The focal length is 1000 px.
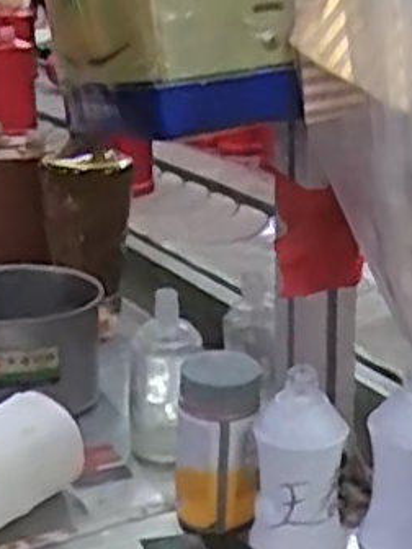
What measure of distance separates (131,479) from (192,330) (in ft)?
0.373

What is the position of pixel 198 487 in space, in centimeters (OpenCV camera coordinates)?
(-0.5, 13.5, 63.0)

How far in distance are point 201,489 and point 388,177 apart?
0.764 ft

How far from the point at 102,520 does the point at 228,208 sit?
678mm

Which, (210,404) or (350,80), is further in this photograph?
(210,404)

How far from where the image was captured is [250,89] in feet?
1.733

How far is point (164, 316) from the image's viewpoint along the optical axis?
2.353ft

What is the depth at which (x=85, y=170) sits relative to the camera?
0.980 meters

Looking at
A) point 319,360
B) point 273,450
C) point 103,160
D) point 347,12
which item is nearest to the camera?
point 347,12

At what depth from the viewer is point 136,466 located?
28.78 inches

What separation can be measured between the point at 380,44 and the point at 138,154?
73.6 cm

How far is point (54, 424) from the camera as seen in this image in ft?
2.197

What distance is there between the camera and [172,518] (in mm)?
654

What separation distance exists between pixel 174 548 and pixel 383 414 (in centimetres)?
15.3

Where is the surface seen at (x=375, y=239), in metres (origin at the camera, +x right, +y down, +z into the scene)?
(0.097, -0.020, 0.565)

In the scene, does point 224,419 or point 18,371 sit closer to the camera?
point 224,419

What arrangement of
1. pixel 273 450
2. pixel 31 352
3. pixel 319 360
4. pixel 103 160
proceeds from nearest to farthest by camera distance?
pixel 273 450 < pixel 319 360 < pixel 31 352 < pixel 103 160

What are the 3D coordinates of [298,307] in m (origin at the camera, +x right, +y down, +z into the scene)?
(0.060, 0.022, 0.640)

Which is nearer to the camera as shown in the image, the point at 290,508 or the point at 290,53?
the point at 290,53

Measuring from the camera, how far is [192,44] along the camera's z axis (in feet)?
1.686

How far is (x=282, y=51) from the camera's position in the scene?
531 mm

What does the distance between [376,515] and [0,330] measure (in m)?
0.310

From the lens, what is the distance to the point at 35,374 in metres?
0.758
